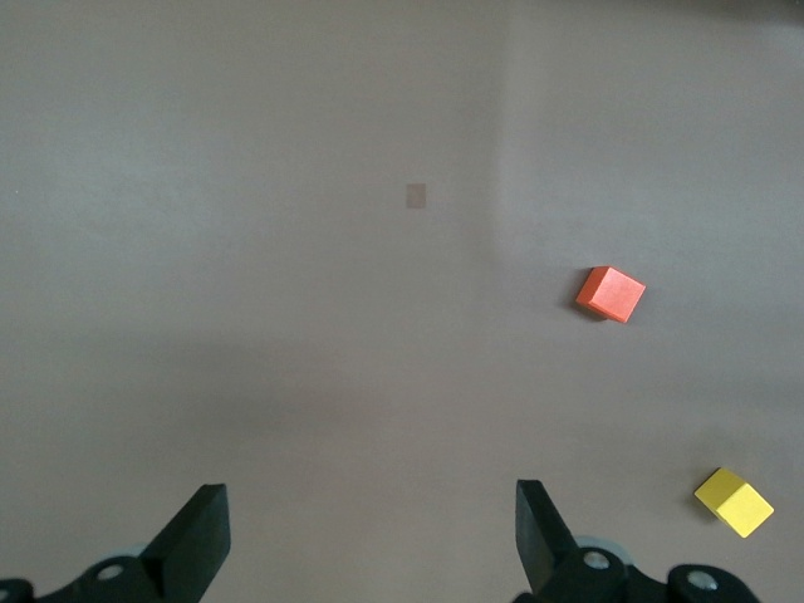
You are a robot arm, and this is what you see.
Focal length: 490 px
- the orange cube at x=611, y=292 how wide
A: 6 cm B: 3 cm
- A
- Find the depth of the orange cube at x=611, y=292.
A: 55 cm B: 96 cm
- A
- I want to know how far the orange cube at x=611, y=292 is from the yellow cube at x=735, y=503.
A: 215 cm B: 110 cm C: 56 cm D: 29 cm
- D
